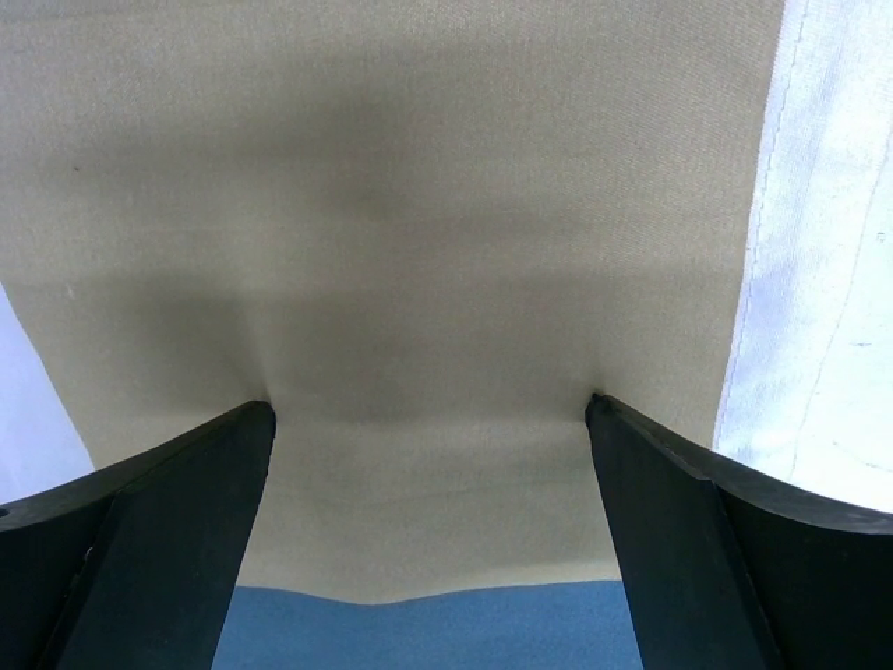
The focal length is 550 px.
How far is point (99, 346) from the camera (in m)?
0.151
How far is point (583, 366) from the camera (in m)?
0.146
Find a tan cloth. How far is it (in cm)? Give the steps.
Pixel: (423, 222)
Edge pixels: (13, 300), (736, 300)
Size in the image = 736 - 13 = 723 px
Physical size ≈ 18.8 cm
Distance = focal length × physical size / size in the image = 550 × 18.8 / 723 = 14.3 cm
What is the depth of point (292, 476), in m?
0.167
